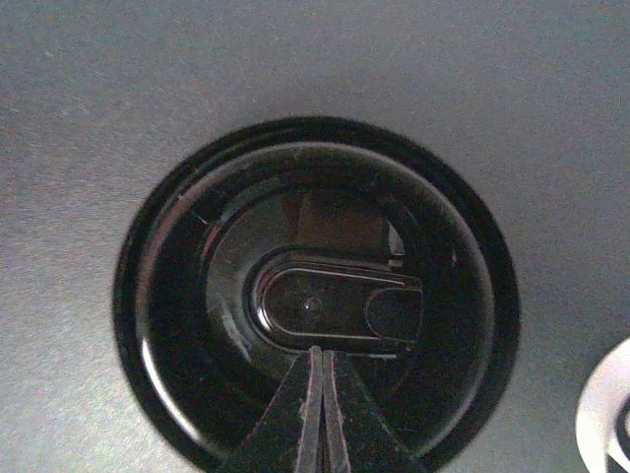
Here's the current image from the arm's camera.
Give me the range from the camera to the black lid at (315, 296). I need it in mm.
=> 106
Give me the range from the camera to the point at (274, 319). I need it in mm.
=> 106
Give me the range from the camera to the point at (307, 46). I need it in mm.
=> 100
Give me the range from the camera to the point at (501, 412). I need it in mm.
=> 115
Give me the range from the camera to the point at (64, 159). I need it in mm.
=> 101
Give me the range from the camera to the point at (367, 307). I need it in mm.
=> 107
